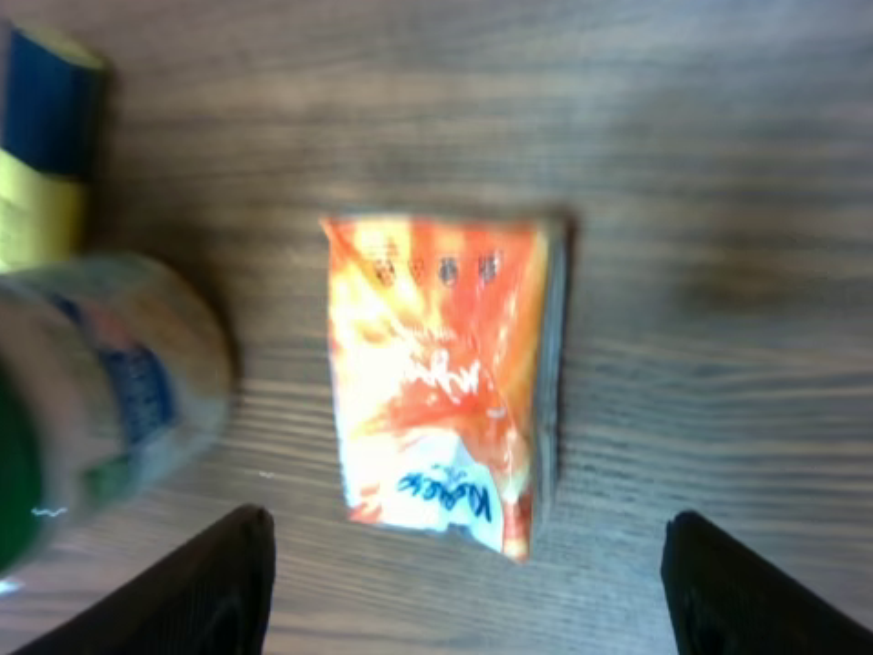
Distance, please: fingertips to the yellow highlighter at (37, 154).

That's about 15.7 centimeters.

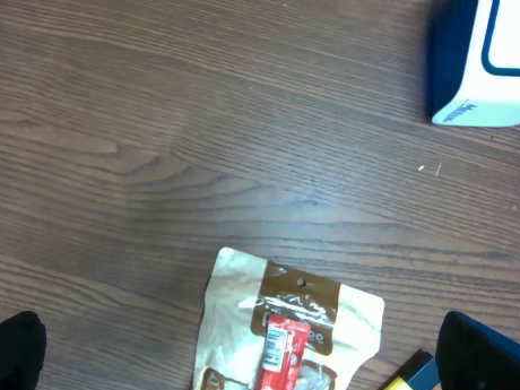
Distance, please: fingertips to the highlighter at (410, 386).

That's about 29.1 centimeters.

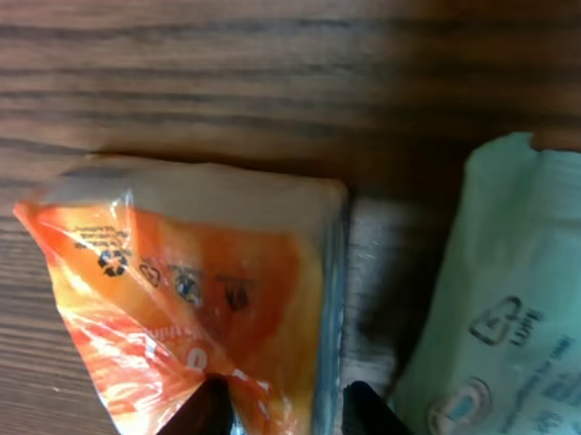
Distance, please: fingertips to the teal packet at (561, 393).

That's about 5.1 centimeters.

